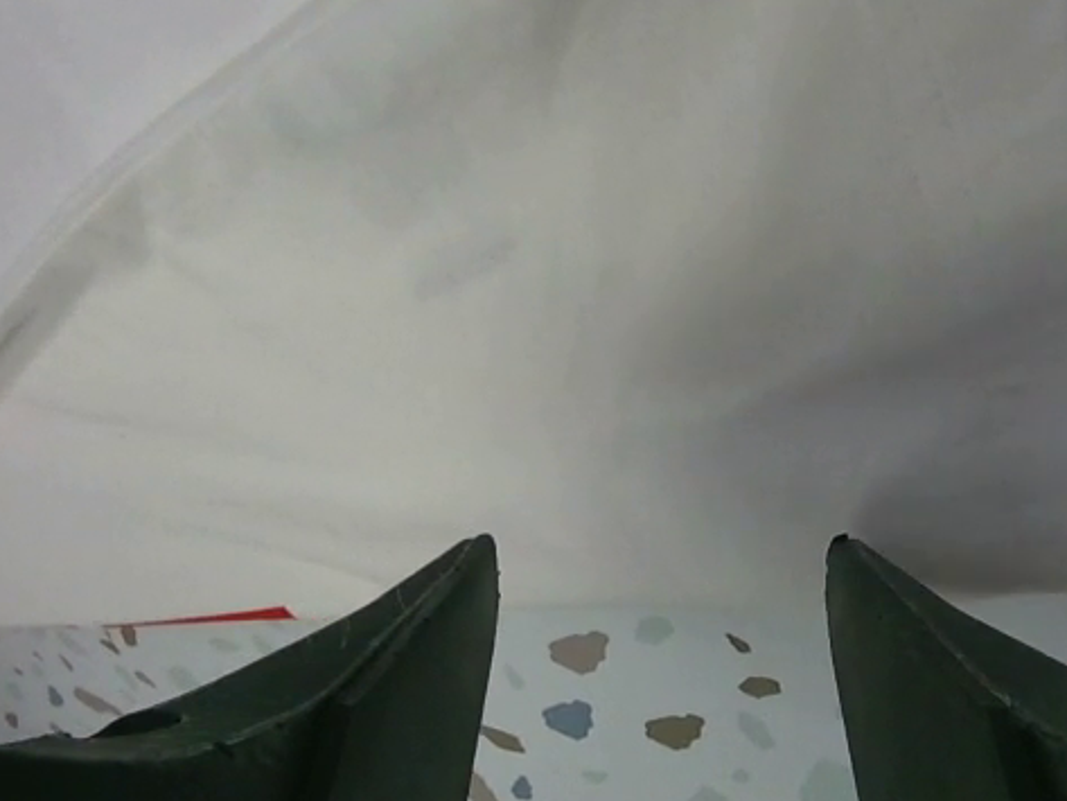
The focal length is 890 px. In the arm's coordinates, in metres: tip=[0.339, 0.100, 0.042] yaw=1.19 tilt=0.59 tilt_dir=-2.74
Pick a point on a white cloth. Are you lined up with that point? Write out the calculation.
White cloth: pixel (666, 242)
Spot straight below the gripper: (732, 474)
Gap right in the image ≈ -0.013 m
Gap up in the image ≈ 0.045 m
Image right, in the arm's axes = (cos(yaw), sin(yaw)) = (cos(1.19), sin(1.19)) = (0.372, 0.928)
Image up, in the arm's axes = (-sin(yaw), cos(yaw)) = (-0.928, 0.372)
Move = gap right × image right + gap up × image up = -0.013 × (0.372, 0.928) + 0.045 × (-0.928, 0.372) = (-0.047, 0.005) m
Target = tip + move = (0.339, 0.100) + (-0.047, 0.005) = (0.292, 0.105) m
Distance to move = √((-0.047)² + 0.005²) = 0.047 m
Lined up (within 0.02 m)? 0.047 ≥ 0.02, so no
